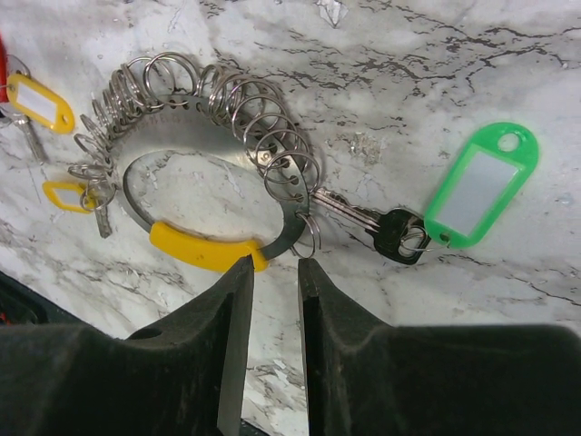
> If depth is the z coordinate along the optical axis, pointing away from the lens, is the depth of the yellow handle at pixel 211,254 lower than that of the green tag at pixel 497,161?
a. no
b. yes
a
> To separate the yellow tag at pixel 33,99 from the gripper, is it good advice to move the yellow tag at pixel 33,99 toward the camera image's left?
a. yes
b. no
a
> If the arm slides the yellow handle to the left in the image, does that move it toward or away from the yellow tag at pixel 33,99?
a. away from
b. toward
b
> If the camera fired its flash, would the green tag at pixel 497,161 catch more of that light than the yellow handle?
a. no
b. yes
b
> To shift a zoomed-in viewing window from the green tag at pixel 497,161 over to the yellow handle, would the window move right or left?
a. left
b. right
a
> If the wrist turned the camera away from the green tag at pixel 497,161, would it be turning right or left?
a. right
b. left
b
